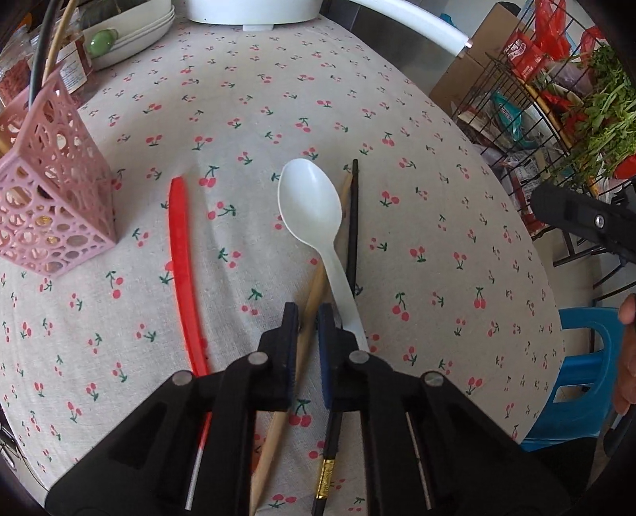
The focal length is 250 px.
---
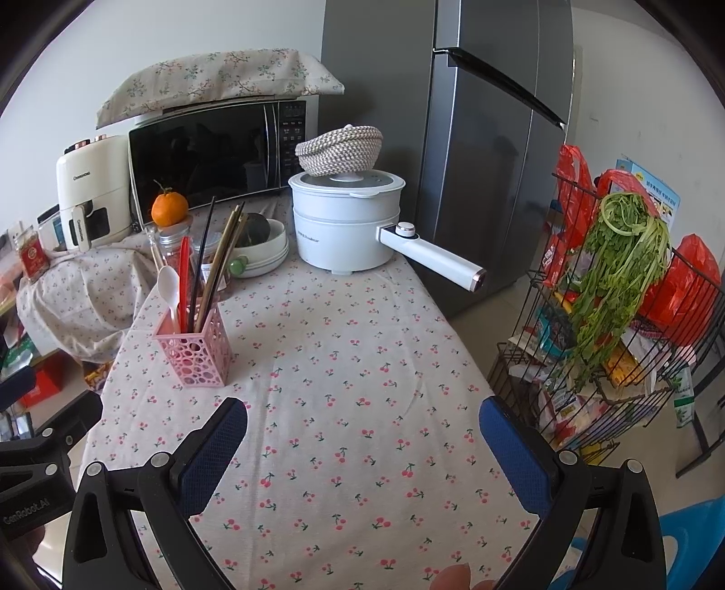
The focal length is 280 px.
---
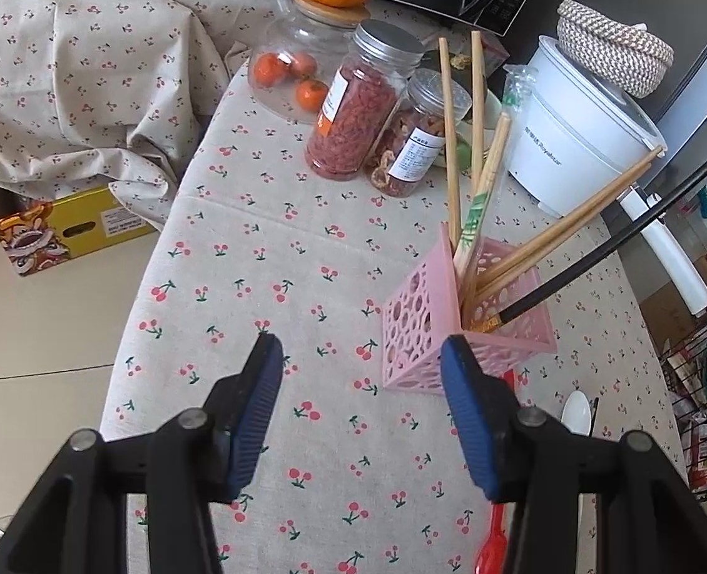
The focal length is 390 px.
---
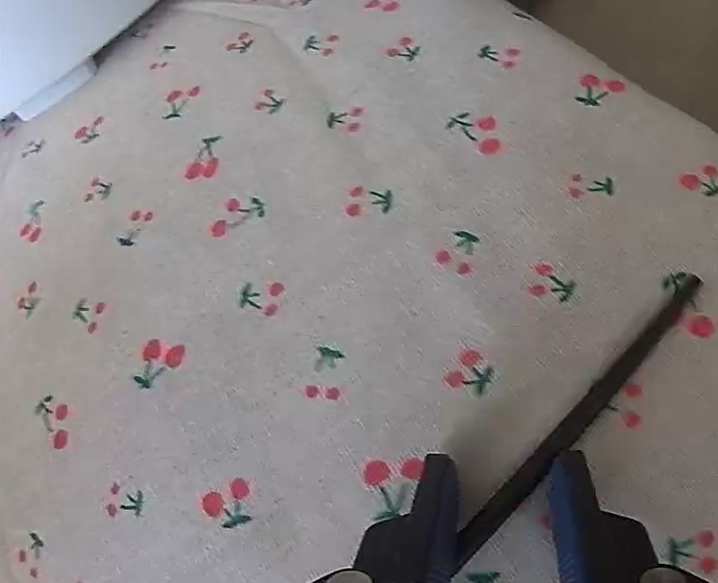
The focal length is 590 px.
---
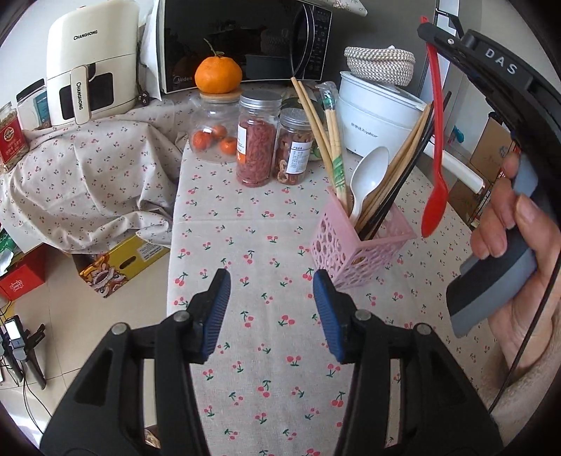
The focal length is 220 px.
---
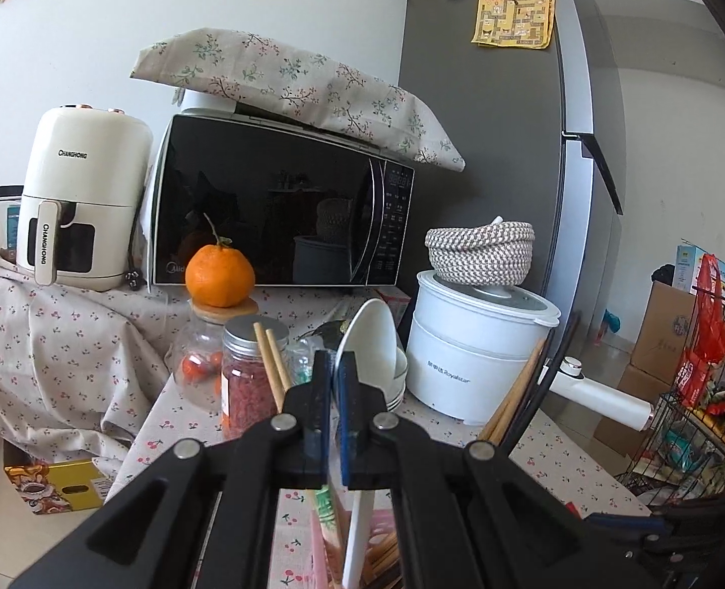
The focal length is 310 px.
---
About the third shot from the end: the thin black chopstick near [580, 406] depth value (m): 0.123
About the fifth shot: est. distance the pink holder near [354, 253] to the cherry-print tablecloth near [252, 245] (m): 0.135
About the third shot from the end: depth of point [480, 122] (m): 0.165
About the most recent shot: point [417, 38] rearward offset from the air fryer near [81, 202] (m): 0.435
